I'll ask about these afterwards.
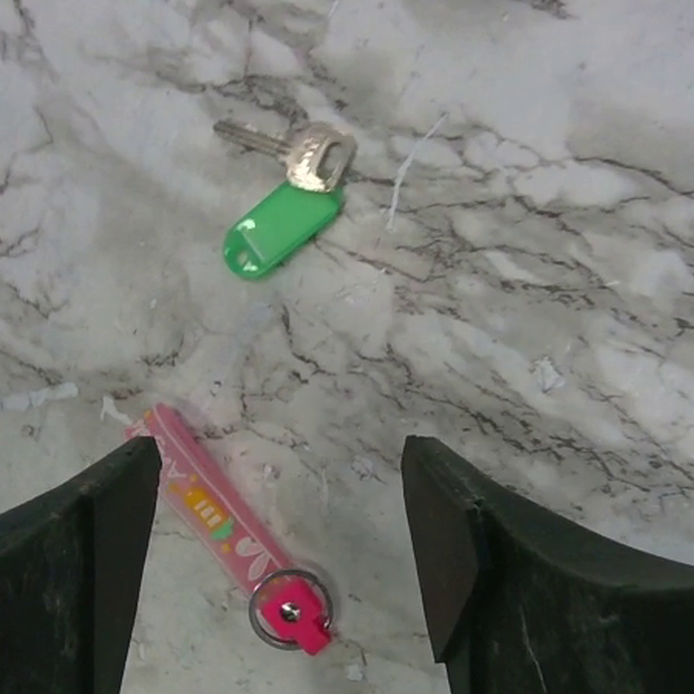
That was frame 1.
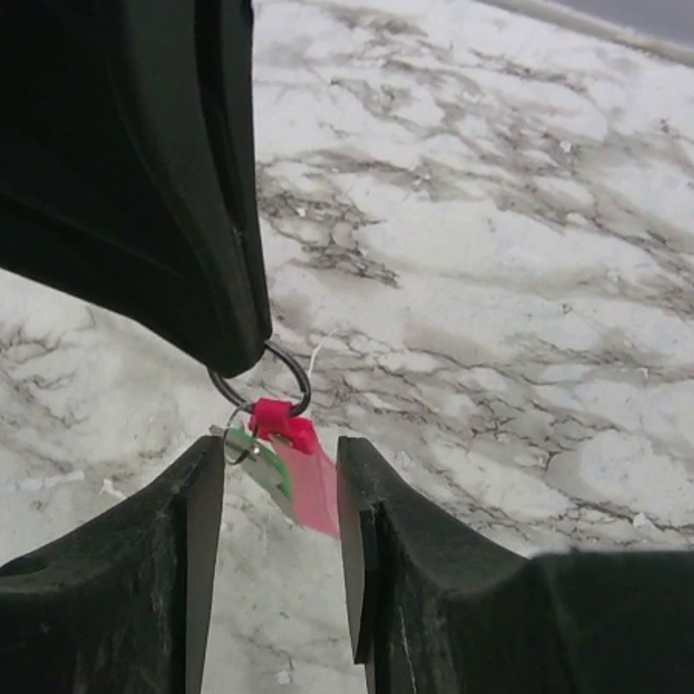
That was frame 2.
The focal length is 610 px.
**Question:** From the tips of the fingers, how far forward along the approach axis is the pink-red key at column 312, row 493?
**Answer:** 0.020 metres.

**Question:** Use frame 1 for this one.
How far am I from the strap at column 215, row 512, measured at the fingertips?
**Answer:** 0.075 metres.

